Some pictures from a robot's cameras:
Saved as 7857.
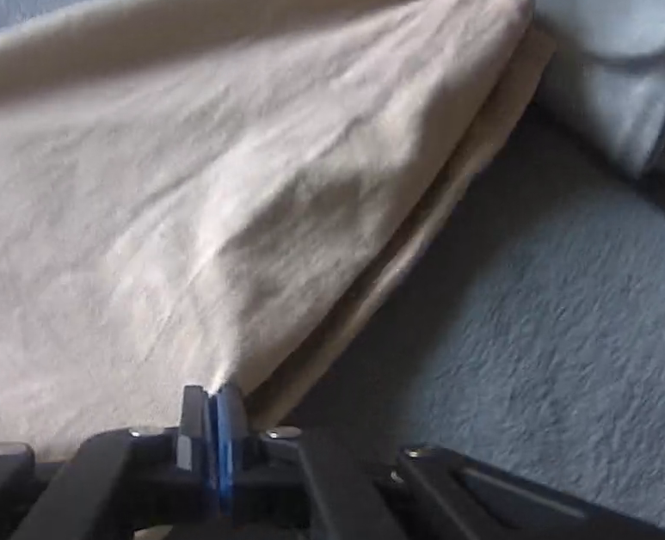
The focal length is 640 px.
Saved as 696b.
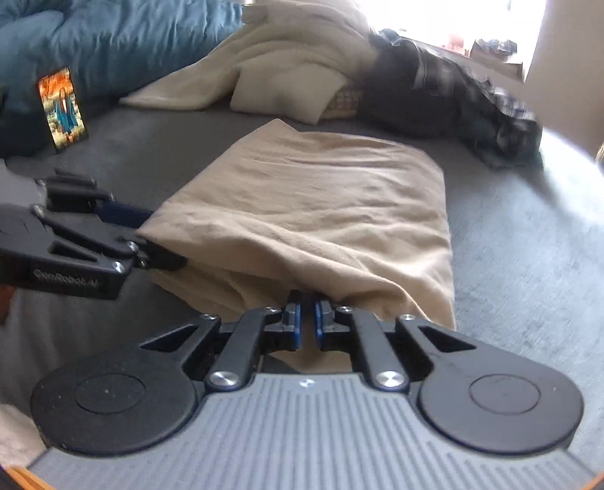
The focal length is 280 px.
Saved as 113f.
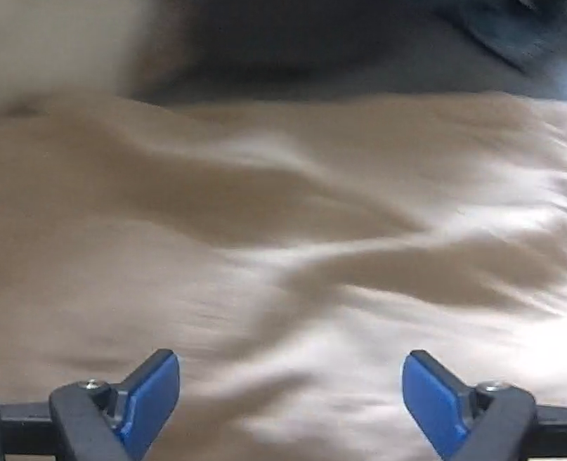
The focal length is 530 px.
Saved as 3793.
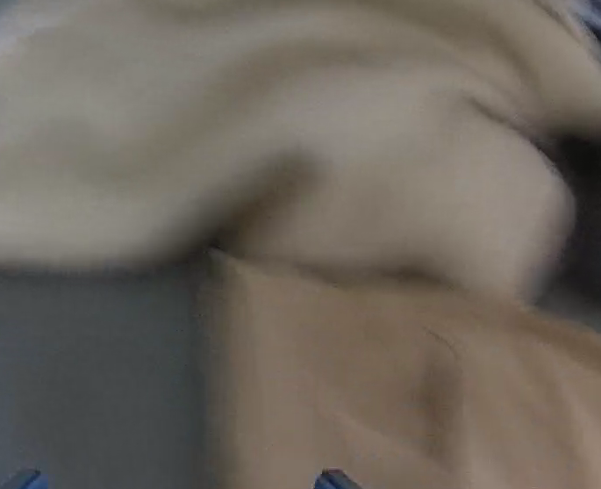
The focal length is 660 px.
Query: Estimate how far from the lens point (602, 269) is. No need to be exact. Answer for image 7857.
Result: Approximately 22 cm.
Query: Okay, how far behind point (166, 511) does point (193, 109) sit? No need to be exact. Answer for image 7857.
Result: Approximately 11 cm.
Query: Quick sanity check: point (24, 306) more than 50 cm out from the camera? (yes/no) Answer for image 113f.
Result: No.
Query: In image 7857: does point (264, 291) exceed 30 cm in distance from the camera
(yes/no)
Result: No.
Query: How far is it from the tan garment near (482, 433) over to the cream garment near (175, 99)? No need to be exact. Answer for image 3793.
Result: Approximately 20 cm.
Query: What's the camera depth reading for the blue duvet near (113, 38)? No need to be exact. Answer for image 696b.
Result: Approximately 36 cm.
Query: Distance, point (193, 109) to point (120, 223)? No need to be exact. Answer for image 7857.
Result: Approximately 5 cm.
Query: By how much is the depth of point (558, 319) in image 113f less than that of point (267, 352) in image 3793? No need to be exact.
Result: 5 cm.
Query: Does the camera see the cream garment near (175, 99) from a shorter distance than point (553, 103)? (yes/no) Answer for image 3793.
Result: Yes.
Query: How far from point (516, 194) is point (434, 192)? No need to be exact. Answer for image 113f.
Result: Approximately 5 cm.
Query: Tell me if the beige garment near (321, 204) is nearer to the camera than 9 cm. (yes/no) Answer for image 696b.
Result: No.
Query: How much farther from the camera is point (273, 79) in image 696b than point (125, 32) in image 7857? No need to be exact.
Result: 19 cm.
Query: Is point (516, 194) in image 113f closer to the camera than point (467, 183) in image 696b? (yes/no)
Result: Yes.
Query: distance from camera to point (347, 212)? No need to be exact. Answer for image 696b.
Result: Approximately 21 cm.
